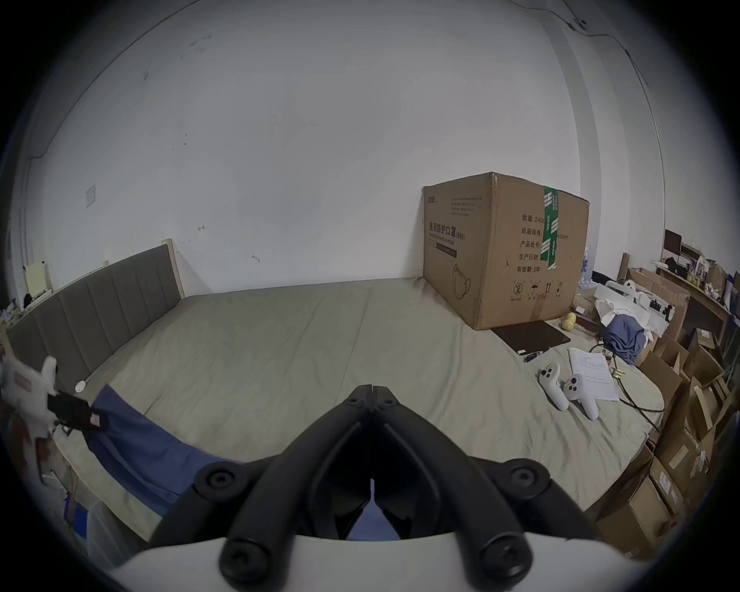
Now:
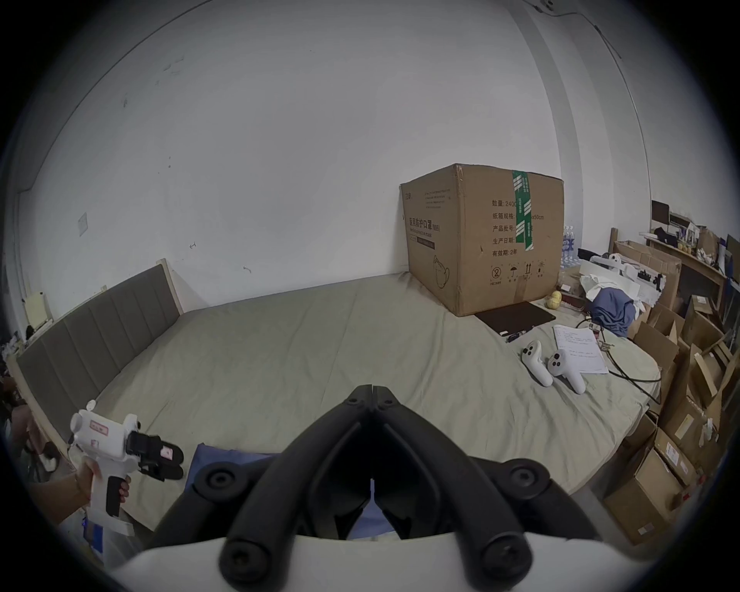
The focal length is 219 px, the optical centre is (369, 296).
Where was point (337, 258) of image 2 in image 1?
[350, 256]
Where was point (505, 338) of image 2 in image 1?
[523, 357]
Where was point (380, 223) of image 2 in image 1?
[399, 225]
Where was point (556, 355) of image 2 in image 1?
[573, 379]
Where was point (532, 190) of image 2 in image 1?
[561, 208]
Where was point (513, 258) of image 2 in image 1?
[535, 275]
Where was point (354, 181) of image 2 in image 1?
[376, 179]
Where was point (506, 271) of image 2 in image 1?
[527, 289]
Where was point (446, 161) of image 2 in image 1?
[477, 169]
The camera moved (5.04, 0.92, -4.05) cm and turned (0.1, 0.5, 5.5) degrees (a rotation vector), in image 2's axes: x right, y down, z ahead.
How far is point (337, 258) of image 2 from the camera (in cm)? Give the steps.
Same point in image 1: (350, 256)
Lens distortion: small
Without the rotation = (350, 256) rotated by (-0.1, -0.5, -5.5) degrees = (344, 258)
Shift in x = 344 - 337 = 7 px, too small to triangulate
Depth by eye ≈ 118.6 cm
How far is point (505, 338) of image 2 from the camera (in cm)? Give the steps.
Same point in image 1: (523, 357)
Lens distortion: too large to triangulate
Depth by eye ≈ 55.1 cm
